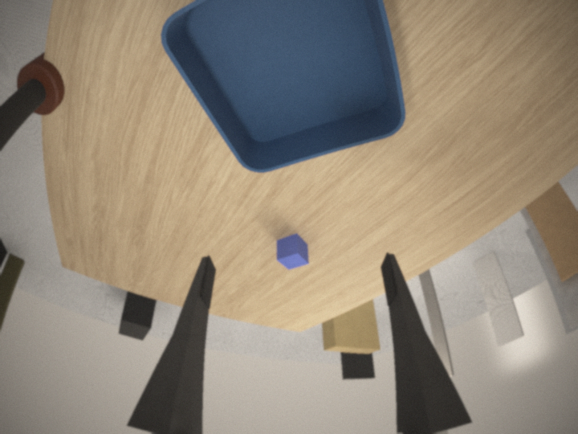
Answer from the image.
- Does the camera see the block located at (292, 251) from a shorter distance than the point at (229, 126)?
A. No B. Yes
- A
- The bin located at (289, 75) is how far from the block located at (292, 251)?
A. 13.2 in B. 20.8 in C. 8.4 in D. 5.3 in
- A
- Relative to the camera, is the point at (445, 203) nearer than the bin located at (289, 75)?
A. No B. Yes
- A
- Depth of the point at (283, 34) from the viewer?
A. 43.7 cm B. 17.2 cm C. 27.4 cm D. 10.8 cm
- C
